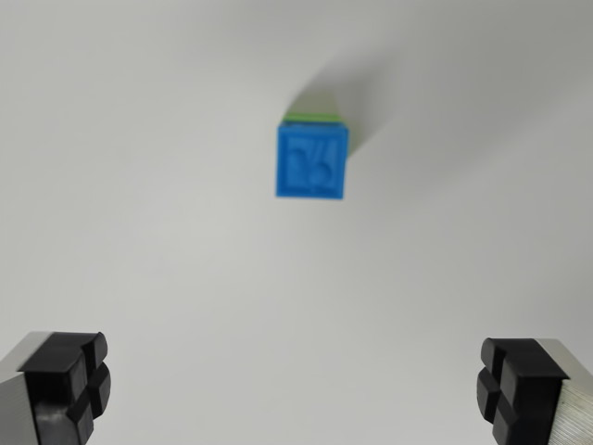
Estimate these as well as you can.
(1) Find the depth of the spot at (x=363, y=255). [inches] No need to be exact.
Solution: 19 inches
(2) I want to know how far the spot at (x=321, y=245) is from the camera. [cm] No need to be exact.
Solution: 49 centimetres
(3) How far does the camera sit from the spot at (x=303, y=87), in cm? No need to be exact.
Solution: 44 centimetres
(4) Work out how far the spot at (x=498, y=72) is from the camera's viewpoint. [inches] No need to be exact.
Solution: 17 inches
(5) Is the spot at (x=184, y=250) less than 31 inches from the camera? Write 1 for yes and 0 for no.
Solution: 1
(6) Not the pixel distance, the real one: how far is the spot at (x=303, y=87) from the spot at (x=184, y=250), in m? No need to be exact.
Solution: 0.21 metres
